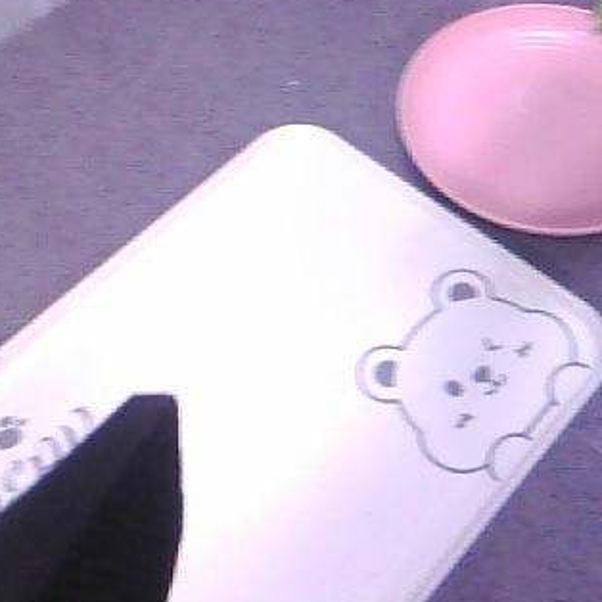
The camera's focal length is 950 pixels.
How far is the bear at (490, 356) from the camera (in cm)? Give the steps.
Physical size: about 10.1 cm
Opposite edges: (415, 432), (535, 311)
Size in the image = sqrt((535 - 415)^2 + (432 - 311)^2) = 170 px
Depth = focal length * physical size / size in the image = 950 * 10.1 / 170 = 56.4 cm
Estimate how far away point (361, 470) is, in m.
0.50
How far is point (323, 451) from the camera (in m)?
0.50
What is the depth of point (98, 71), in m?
0.69
